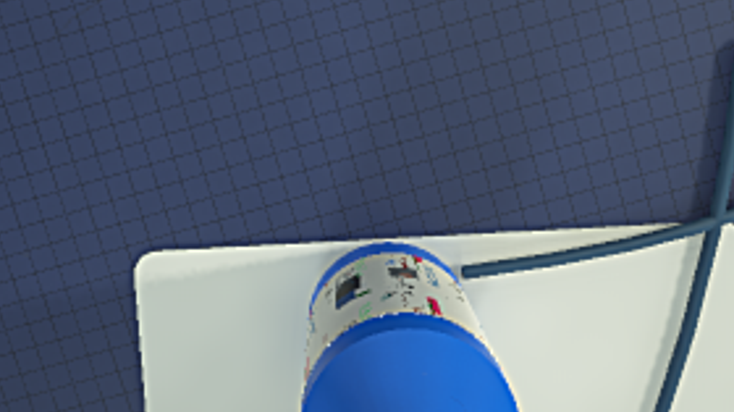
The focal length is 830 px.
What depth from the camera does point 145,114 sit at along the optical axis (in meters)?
0.302

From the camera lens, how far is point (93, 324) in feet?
1.048

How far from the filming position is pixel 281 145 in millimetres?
307

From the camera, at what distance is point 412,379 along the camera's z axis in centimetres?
22.1

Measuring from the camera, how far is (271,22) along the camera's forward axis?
29.6cm

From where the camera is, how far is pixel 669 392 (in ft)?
1.077

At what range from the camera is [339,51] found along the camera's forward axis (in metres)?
0.300

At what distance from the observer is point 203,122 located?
0.304m
